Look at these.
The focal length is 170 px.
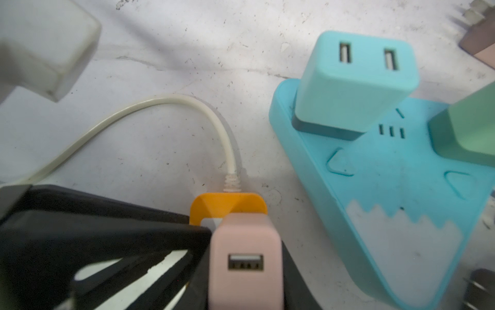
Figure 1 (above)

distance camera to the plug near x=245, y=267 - 0.06 meters
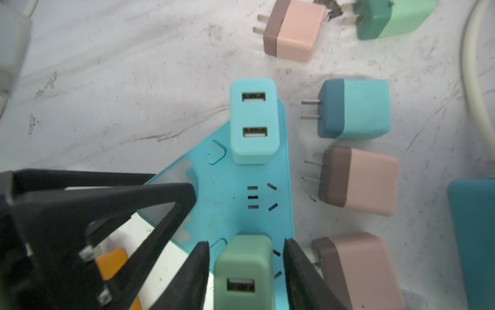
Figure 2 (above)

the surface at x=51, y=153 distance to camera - 0.22 meters
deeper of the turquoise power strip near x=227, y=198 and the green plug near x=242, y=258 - the turquoise power strip
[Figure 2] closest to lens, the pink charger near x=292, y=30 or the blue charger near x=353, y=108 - the blue charger
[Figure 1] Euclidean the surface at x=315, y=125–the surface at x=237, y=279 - 0.08 meters
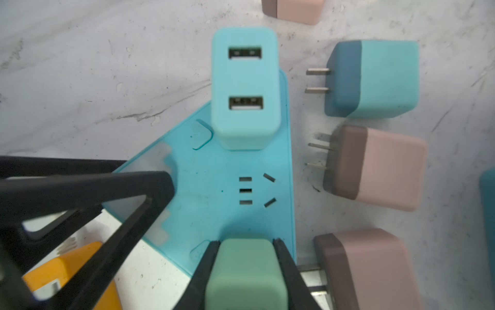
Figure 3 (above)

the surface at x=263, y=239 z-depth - 0.08 meters
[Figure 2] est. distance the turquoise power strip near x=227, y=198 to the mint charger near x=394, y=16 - 0.19 meters
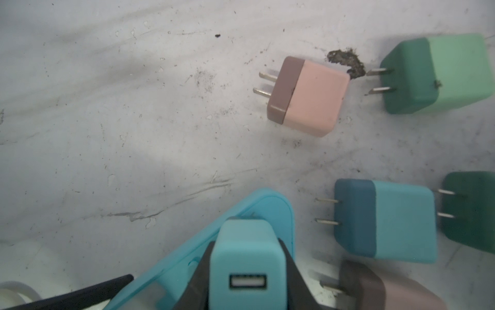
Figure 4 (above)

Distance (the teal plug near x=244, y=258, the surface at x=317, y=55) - 0.15 meters
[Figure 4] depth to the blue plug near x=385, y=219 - 0.10 meters
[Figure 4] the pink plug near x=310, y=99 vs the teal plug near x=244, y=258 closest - the teal plug
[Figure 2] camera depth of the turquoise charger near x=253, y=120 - 0.09 meters
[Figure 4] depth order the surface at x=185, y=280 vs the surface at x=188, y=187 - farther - the surface at x=188, y=187
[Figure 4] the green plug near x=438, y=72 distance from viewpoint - 0.10 meters
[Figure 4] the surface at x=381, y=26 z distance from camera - 0.14 meters
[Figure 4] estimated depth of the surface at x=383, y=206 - 0.10 meters
